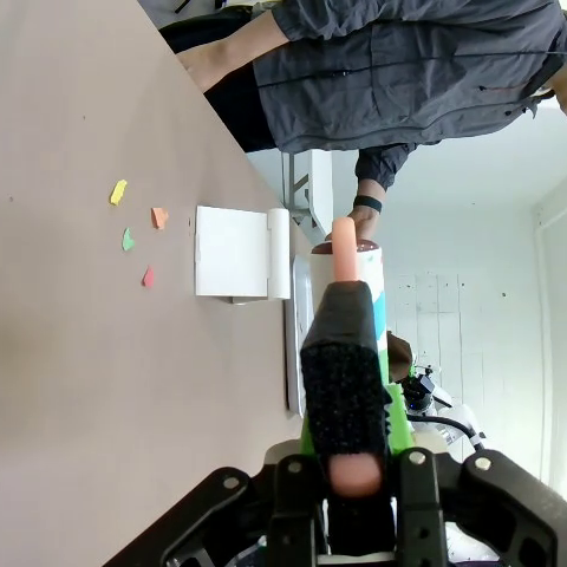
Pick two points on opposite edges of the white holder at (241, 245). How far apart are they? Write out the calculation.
Actual size ~ 10.9 cm
Edge pixels: (195, 253), (288, 253)
Size in pixels = 288 - 195 = 93 px
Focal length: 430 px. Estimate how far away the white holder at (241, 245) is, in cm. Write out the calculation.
Distance = focal length * actual size / size in pixels = 430 * 10.9 / 93 = 50.4 cm
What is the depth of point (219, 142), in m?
0.528
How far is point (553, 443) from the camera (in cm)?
347.6
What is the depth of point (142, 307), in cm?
34.7
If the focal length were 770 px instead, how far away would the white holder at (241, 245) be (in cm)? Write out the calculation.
Distance = focal length * actual size / size in pixels = 770 * 10.9 / 93 = 90.2 cm
